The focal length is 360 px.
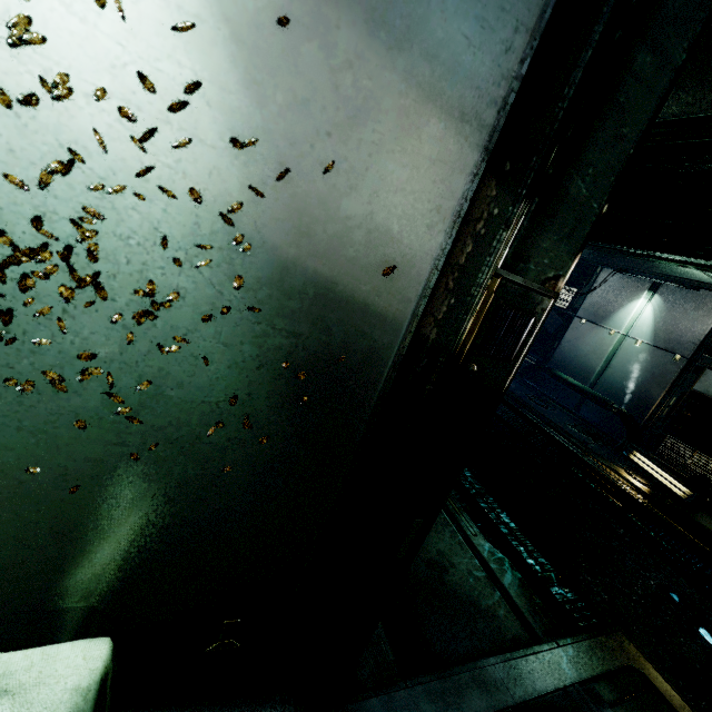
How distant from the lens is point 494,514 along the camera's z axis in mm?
4621

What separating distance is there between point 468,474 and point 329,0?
553 centimetres

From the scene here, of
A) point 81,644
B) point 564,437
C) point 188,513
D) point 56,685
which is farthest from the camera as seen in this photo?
point 564,437

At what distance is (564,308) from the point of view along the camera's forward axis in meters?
12.3

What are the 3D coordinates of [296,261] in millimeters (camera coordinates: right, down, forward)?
(-143, -226, 855)

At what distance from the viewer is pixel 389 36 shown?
0.73 m

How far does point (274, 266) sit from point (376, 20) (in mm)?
529

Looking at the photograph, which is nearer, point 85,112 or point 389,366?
point 85,112

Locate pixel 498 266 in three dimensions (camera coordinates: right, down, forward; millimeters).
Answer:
(425, -266, 1059)

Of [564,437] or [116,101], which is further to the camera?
[564,437]

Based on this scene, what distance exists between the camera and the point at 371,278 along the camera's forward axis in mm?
938

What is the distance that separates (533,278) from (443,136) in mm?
526

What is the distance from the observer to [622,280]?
10.8m

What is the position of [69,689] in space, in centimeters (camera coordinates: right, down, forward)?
(-56, 65, 70)

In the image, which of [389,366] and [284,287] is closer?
[284,287]

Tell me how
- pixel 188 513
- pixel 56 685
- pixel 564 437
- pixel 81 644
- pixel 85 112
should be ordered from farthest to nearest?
pixel 564 437 > pixel 188 513 > pixel 81 644 > pixel 56 685 > pixel 85 112

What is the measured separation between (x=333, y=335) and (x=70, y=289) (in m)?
0.56

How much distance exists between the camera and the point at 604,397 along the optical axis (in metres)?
10.2

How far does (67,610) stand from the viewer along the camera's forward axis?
3.48 feet

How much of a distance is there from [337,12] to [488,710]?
3.62 meters

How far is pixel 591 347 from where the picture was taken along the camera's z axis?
1122 centimetres

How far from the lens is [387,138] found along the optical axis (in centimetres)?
81

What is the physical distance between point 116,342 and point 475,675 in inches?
128
